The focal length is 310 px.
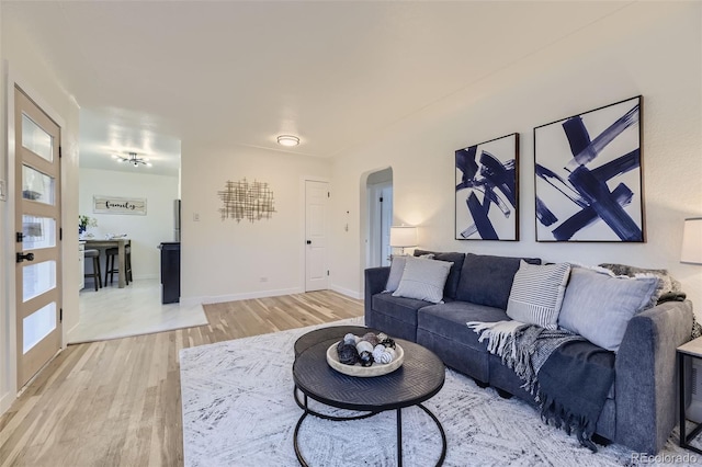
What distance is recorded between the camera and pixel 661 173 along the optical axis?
1.96 metres

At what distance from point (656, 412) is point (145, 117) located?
16.1 feet

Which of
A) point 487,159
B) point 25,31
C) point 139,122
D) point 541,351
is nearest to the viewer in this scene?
point 541,351

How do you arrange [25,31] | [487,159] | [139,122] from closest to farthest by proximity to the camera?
[25,31]
[487,159]
[139,122]

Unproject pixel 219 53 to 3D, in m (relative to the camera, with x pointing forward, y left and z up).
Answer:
(2.35, 0.99, 1.36)

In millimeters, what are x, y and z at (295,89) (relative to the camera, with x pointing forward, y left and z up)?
(2936, 523, 1361)

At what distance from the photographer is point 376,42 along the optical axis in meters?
2.23

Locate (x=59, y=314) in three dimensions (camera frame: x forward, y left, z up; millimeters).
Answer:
(2822, 2641, -731)

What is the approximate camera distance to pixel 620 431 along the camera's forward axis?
146cm

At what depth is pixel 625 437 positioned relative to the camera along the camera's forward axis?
4.74 ft

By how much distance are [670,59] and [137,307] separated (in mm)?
5949

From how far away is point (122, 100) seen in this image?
317 cm

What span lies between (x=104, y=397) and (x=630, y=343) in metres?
3.02

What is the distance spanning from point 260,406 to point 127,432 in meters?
0.69

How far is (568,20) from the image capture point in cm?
201

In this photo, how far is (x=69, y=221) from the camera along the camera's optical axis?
299cm

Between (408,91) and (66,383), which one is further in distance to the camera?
(408,91)

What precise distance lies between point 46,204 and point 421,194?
3.59 metres

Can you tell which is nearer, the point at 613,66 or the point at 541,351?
the point at 541,351

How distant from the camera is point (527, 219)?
2719mm

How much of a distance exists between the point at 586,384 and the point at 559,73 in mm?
2284

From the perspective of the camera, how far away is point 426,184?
12.3 ft

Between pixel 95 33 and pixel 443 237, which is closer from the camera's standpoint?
pixel 95 33
